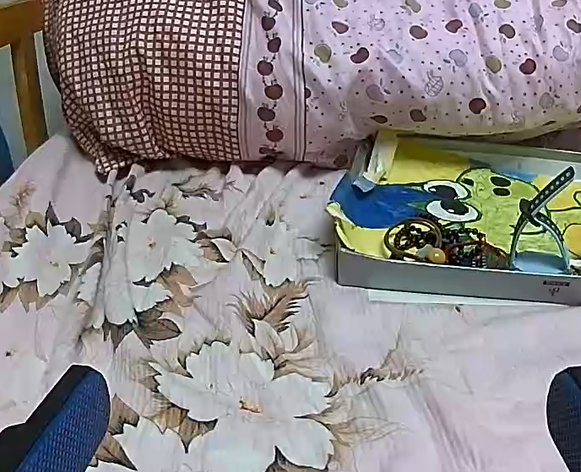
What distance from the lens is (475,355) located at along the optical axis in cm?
34.9

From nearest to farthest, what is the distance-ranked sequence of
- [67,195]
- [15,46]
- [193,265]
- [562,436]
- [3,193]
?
[562,436] < [193,265] < [3,193] < [67,195] < [15,46]

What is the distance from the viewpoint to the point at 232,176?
590 mm

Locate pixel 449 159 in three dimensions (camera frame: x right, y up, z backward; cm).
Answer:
(19.0, 9.2, -59.7)

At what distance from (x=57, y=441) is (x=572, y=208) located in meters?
0.567

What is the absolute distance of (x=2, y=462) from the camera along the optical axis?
72 millimetres

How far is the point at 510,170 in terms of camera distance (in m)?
0.583

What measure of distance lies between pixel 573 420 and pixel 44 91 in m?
0.801

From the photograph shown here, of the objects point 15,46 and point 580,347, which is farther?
point 15,46

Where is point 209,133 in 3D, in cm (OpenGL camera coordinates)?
(-9.2, 11.4, -57.0)

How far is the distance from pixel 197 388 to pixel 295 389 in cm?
6.4

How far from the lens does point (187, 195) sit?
55.8cm

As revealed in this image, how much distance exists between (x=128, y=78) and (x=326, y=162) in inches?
9.71

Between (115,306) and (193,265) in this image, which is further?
(193,265)

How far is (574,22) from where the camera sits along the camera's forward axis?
1.586 feet

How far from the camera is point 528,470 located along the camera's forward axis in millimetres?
257

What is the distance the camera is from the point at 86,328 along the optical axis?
0.358m

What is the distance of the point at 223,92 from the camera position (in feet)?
1.760

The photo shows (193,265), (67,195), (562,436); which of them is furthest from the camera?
(67,195)

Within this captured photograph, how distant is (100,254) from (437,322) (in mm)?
285

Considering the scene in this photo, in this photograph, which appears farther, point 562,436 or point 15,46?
point 15,46

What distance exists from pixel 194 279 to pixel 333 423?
7.15 inches

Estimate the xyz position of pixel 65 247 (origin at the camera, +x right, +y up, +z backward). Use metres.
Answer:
(-0.217, -0.012, -0.466)
